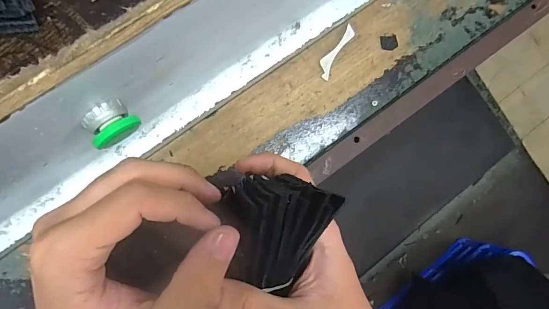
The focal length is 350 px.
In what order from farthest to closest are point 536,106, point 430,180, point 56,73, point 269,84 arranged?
1. point 536,106
2. point 430,180
3. point 269,84
4. point 56,73

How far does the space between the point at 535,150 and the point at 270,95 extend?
186.0 centimetres

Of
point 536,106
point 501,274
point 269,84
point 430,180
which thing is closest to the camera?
point 269,84

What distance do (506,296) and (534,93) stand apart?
1148 millimetres

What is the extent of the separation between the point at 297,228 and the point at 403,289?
1428 mm

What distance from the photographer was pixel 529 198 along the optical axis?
1.666 m

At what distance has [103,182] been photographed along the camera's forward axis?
17.3cm

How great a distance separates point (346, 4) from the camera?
1.376ft

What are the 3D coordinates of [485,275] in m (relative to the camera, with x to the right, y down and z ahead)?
(0.641, 0.367, 1.059)

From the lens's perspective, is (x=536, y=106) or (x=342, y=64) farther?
(x=536, y=106)

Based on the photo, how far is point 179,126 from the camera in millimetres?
391

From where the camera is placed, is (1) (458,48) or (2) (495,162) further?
(2) (495,162)

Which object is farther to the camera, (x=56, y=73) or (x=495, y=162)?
(x=495, y=162)

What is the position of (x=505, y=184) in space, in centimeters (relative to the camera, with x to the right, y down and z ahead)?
(112.8, 14.7, 170.0)

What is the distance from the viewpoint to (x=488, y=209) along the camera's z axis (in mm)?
1752

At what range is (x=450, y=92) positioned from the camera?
1.474 m

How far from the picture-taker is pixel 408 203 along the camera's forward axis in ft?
4.901

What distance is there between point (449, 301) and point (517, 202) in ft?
2.957

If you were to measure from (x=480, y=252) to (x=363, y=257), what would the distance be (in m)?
0.439

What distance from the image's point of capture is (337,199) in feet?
0.600

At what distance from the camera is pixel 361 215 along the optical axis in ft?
4.723

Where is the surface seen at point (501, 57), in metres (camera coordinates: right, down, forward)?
(1.041, -0.445, 1.594)

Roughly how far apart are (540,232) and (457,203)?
0.496 m
